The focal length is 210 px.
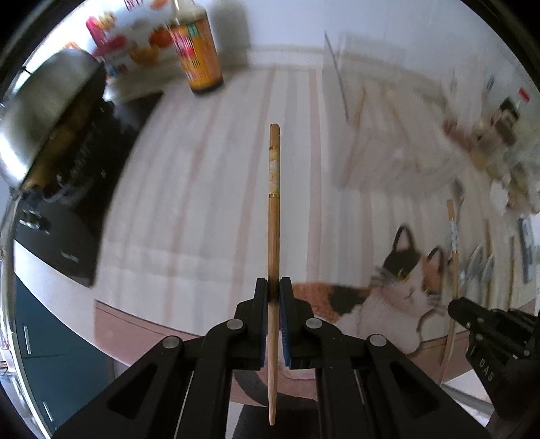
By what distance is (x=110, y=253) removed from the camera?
22.3 cm

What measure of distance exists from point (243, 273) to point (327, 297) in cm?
9.1

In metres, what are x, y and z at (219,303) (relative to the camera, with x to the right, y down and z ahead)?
(-0.056, 0.079, 0.204)

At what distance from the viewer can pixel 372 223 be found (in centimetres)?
22.3

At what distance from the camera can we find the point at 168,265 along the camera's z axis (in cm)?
21.7

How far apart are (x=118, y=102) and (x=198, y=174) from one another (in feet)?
1.218

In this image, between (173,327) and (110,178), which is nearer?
(173,327)

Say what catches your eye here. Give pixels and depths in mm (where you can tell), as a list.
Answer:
- sauce bottle [199,51]
- brown chopstick [273,209]: 118 mm
- steel pot [44,115]

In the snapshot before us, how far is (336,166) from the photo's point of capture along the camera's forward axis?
0.246 meters

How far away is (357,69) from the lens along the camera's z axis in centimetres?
29.0

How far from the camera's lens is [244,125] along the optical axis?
27.0 centimetres

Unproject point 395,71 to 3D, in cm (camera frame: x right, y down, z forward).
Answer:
(24.5, -31.5, 26.8)

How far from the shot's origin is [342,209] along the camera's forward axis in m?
0.229

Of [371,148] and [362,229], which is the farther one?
[362,229]

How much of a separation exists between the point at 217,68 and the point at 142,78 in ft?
0.764

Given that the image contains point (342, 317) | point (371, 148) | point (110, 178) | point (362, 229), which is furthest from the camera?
point (110, 178)

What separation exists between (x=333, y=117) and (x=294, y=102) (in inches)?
2.63

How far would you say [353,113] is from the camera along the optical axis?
27.2cm
